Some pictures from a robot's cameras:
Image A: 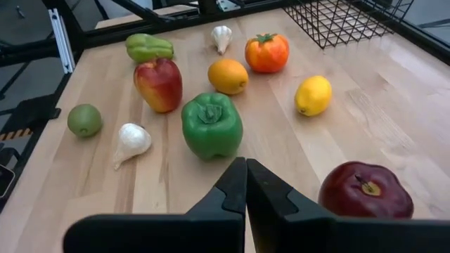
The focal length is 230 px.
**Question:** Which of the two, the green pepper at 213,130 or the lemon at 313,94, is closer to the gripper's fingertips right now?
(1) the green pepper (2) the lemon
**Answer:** (1)

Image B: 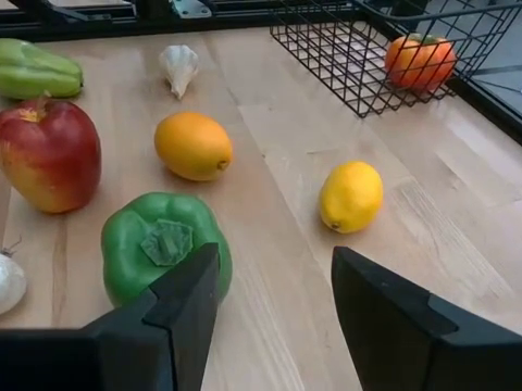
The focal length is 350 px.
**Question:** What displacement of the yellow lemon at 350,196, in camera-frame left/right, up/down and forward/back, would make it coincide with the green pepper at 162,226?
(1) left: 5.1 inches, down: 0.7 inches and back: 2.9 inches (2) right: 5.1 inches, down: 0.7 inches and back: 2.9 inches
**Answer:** (1)

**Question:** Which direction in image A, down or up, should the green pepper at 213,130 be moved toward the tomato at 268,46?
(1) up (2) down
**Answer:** (1)

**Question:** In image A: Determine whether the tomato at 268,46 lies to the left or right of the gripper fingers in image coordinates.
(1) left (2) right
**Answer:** (2)

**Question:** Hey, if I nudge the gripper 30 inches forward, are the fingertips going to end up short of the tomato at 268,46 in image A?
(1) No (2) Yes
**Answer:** (1)

